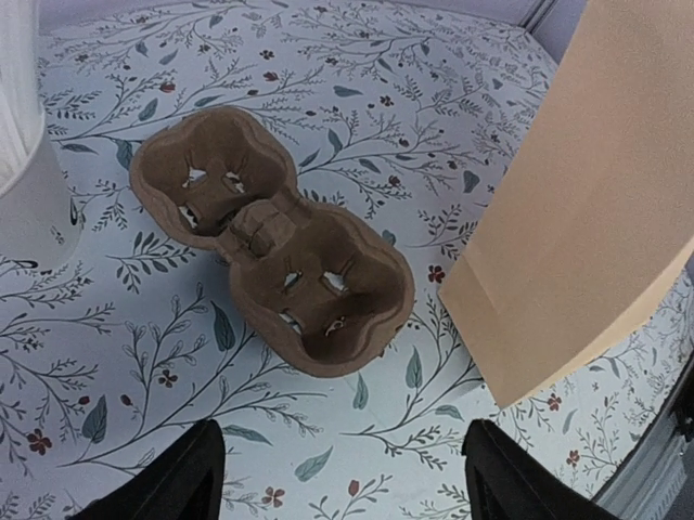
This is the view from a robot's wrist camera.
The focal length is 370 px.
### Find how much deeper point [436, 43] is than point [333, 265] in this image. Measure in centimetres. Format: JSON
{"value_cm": 20.2}

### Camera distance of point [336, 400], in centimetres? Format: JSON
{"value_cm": 23.9}

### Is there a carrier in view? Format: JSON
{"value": true}

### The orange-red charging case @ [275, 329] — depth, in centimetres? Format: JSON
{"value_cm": null}

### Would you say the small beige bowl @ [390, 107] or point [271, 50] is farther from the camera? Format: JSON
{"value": null}

